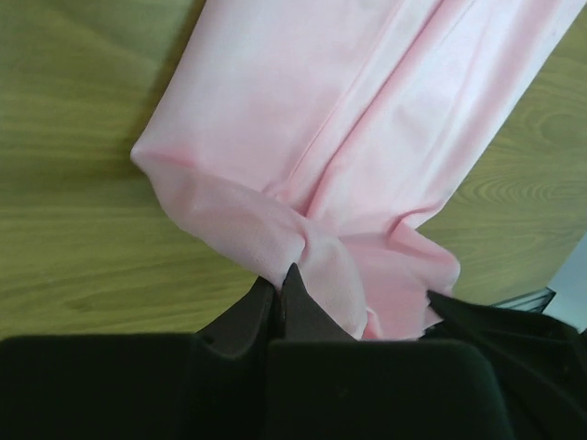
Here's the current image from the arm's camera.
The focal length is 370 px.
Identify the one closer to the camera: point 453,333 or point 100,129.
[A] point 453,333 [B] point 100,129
[B]
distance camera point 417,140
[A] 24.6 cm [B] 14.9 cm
[A]
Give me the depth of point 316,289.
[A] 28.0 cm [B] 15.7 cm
[B]
